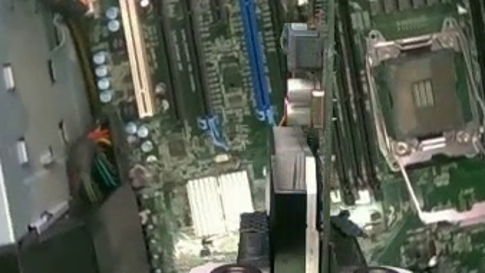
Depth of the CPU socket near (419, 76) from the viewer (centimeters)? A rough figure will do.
41 cm
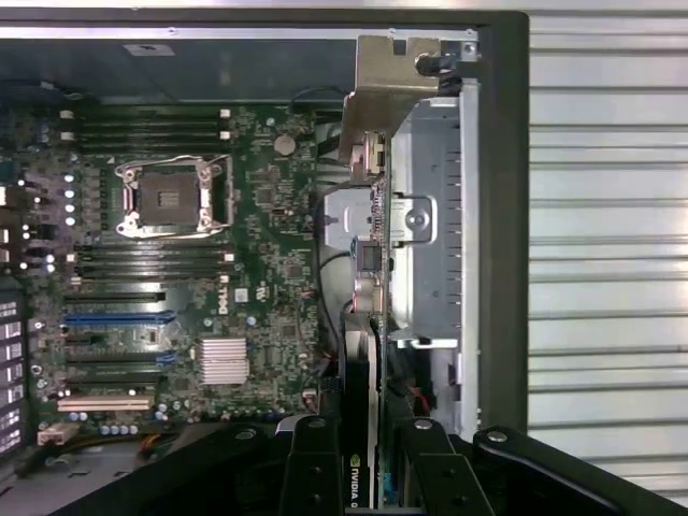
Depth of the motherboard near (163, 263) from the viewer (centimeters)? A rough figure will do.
41 cm
